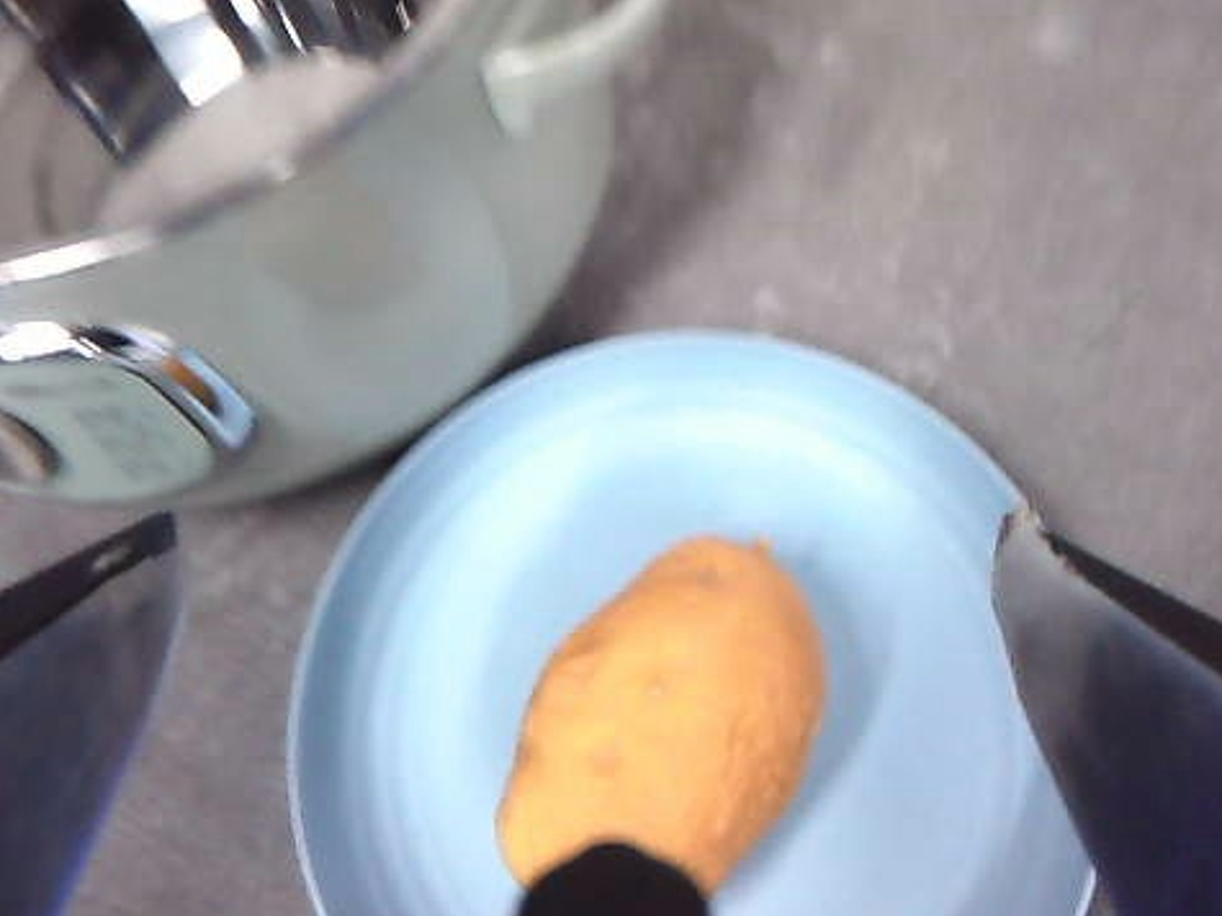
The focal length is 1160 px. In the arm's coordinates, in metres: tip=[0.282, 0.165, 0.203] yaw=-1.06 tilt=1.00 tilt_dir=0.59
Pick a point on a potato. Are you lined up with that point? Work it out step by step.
Potato: pixel (675, 714)
Where the gripper would land if it went straight down: (667, 820)
Error right in the image ~ 0.003 m
Error up in the image ~ 0.020 m
Image right, in the arm's axes = (cos(yaw), sin(yaw)) = (cos(-1.06), sin(-1.06)) = (0.489, -0.872)
Image up, in the arm's axes = (-sin(yaw), cos(yaw)) = (0.872, 0.489)
Move = error right * image right + error up * image up = 0.003 * (0.489, -0.872) + 0.020 * (0.872, 0.489) = (0.019, 0.007) m
Target = tip + move = (0.282, 0.165) + (0.019, 0.007) = (0.301, 0.172) m
Length of the move = sqrt(0.019**2 + 0.007**2) = 0.02025 m
Lined up (within 0.02 m)? 0.02025 >= 0.02, so no
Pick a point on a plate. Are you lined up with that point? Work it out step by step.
Plate: pixel (500, 559)
Where the gripper would land if it went straight down: (667, 820)
Error right in the image ~ -0.049 m
Error up in the image ~ 0.081 m
Image right, in the arm's axes = (cos(yaw), sin(yaw)) = (cos(-1.06), sin(-1.06)) = (0.489, -0.872)
Image up, in the arm's axes = (-sin(yaw), cos(yaw)) = (0.872, 0.489)
Move = error right * image right + error up * image up = -0.049 * (0.489, -0.872) + 0.081 * (0.872, 0.489) = (0.047, 0.082) m
Target = tip + move = (0.282, 0.165) + (0.047, 0.082) = (0.329, 0.247) m
Length of the move = sqrt(0.047**2 + 0.082**2) = 0.095 m
Lined up (within 0.02 m)? 0.095 >= 0.02, so no
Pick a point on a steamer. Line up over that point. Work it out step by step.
Steamer: pixel (140, 16)
Where the gripper would land if it went straight down: (667, 820)
Error right in the image ~ -0.170 m
Error up in the image ~ 0.257 m
Image right, in the arm's axes = (cos(yaw), sin(yaw)) = (cos(-1.06), sin(-1.06)) = (0.489, -0.872)
Image up, in the arm's axes = (-sin(yaw), cos(yaw)) = (0.872, 0.489)
Move = error right * image right + error up * image up = -0.170 * (0.489, -0.872) + 0.257 * (0.872, 0.489) = (0.141, 0.274) m
Target = tip + move = (0.282, 0.165) + (0.141, 0.274) = (0.423, 0.439) m
Length of the move = sqrt(0.141**2 + 0.274**2) = 0.308 m
Already lined up (within 0.02 m)? 0.308 >= 0.02, so no
